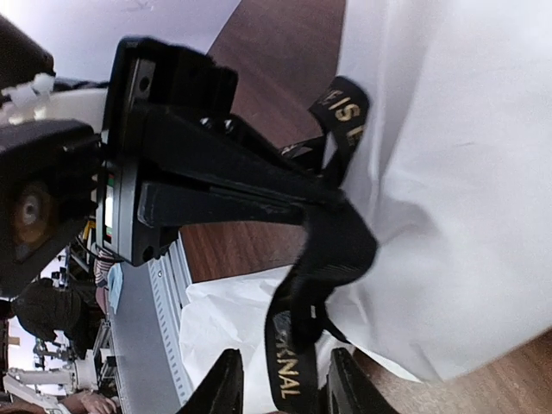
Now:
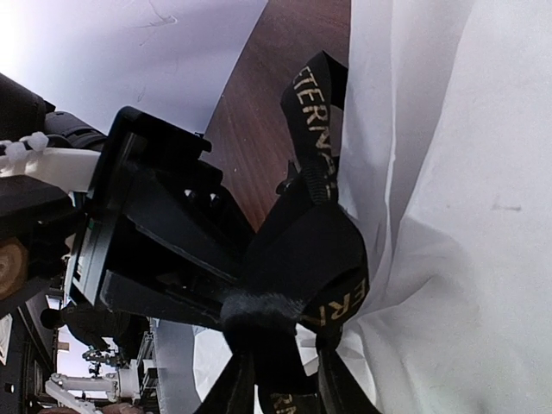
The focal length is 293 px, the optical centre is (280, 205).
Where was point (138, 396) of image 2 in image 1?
[96, 387]
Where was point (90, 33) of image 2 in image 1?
[67, 12]
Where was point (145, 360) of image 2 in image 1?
[102, 349]
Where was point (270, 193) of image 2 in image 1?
hidden
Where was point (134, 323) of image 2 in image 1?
[85, 315]
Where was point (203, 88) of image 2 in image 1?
hidden
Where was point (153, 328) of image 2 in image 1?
[111, 315]
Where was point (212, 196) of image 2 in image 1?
moved
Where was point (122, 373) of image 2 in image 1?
[79, 364]
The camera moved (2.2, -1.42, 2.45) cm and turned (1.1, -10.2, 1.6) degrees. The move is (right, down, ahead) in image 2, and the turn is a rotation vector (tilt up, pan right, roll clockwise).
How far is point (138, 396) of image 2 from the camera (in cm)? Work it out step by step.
In image 1: (96, 387)
Lens distortion: too large to triangulate
Depth by eye ≈ 77.4 cm
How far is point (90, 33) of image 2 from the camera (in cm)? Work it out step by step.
In image 1: (67, 12)
Lens distortion: too large to triangulate
Depth by eye ≈ 39.6 cm
